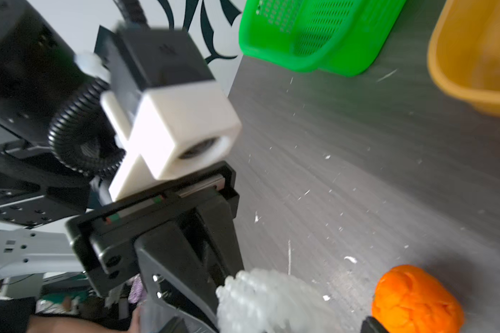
Relative to the green basket at pixel (316, 21), the gripper is on the left.
In this photo, the way the green basket at pixel (316, 21) must go, left or right, to reach the yellow plastic tub at pixel (487, 32) is right.
depth from camera, the green basket at pixel (316, 21) vs the yellow plastic tub at pixel (487, 32): farther
